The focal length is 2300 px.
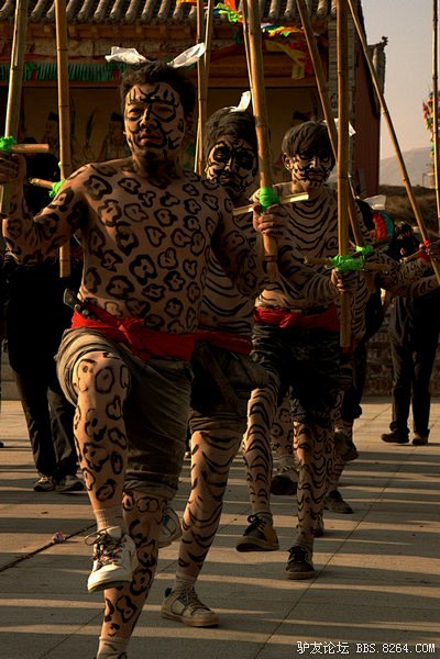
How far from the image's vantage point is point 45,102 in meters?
30.7

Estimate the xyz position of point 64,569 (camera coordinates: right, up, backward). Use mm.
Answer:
(-606, -936, -8945)

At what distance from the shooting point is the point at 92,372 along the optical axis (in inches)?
240

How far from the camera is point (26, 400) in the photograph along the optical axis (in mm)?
13078

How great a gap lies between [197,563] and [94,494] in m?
1.65

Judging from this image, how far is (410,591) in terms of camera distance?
334 inches

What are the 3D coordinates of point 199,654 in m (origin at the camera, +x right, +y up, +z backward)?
(-0.06, -0.97, -6.86)

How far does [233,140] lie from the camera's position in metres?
8.41

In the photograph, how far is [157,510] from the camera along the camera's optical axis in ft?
21.1

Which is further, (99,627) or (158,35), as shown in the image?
(158,35)

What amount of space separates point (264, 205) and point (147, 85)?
0.50 meters

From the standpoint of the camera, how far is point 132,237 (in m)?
6.50

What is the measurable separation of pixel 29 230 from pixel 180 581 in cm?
179

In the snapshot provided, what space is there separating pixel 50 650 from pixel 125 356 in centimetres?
101

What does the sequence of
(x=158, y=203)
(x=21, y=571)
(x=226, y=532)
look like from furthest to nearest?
(x=226, y=532), (x=21, y=571), (x=158, y=203)

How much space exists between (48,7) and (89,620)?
68.8ft

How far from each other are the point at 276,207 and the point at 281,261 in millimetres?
523

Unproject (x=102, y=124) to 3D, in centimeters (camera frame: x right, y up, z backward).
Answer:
(-159, 278, -3111)

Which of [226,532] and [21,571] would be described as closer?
[21,571]

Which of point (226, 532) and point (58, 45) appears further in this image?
point (226, 532)

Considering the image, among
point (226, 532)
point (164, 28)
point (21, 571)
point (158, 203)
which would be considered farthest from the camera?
point (164, 28)

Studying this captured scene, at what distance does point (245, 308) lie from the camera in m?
8.26

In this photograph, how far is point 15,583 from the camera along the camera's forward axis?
848 centimetres
